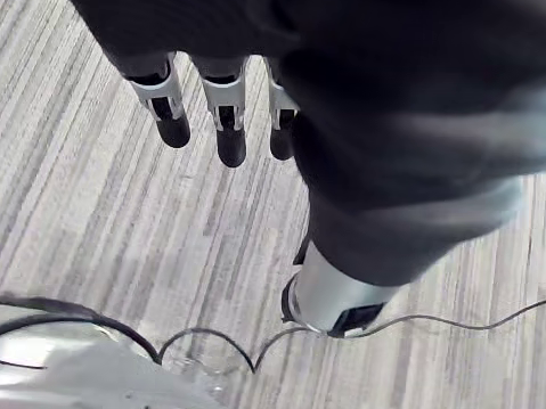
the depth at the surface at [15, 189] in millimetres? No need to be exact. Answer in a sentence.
From the lens, the surface at [15, 189] is about 542 millimeters away.
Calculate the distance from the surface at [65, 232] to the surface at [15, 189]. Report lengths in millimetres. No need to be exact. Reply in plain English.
Straight-line distance, the surface at [65, 232] to the surface at [15, 189]: 99 millimeters.
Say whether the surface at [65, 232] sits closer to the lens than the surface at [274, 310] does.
yes
